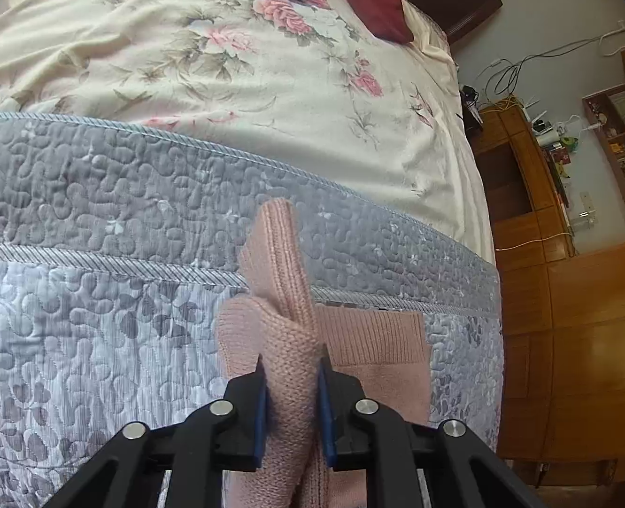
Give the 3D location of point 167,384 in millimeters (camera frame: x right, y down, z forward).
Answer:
(-141, 126, 237)

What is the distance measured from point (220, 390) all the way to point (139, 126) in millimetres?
307

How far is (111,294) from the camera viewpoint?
22.8 cm

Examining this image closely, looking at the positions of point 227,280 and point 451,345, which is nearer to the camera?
point 227,280

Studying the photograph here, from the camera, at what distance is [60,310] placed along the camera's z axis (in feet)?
0.61

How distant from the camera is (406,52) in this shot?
810 millimetres

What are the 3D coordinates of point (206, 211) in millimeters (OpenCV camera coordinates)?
(-121, -51, 316)

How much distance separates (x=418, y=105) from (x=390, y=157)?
31.4 centimetres

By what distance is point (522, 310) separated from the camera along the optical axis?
4.353 feet

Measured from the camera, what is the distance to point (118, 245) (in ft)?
0.79

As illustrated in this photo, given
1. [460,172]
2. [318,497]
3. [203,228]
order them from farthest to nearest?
[460,172] > [203,228] > [318,497]

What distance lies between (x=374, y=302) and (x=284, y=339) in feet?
1.08

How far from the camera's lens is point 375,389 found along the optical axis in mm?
343

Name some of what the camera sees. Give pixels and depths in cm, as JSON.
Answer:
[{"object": "grey quilt", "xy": [58, 311], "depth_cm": 18.5}, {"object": "floral sheet", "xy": [199, 66], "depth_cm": 33.8}, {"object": "pink knit", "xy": [288, 363], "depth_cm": 9.4}]

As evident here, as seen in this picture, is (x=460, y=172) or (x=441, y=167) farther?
(x=460, y=172)

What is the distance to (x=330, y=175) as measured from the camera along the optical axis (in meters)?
0.42

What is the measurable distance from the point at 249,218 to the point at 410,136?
0.46 meters

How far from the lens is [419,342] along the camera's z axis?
420mm
